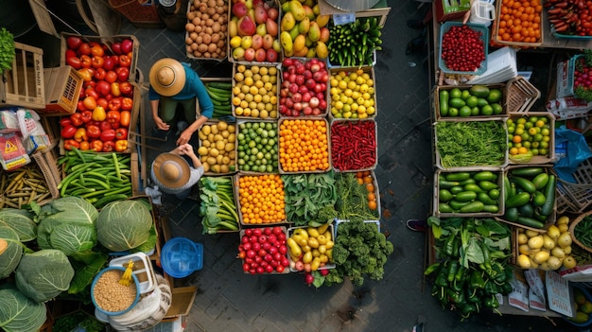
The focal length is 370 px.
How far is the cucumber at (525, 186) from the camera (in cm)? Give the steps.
Opposite edges: (512, 176), (534, 191)
Real span ≈ 36.8 cm
Apparent span = √((534 - 512)² + (191 - 176)²) = 27 px
Distance from the camera = focal length × real span / apparent span = 370 × 36.8 / 27 = 504.3 cm
